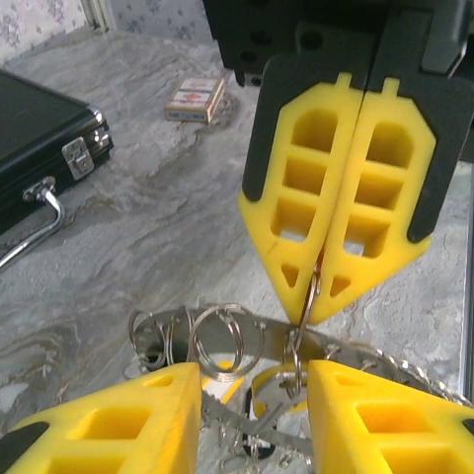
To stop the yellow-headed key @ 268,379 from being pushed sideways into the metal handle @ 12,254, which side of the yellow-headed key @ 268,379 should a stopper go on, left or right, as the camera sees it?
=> Left.
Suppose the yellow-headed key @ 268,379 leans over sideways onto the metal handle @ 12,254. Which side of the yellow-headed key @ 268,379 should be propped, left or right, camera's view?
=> Left.
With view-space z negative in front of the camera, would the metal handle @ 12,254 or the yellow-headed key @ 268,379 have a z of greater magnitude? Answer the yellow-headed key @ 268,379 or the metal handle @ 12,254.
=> The metal handle.
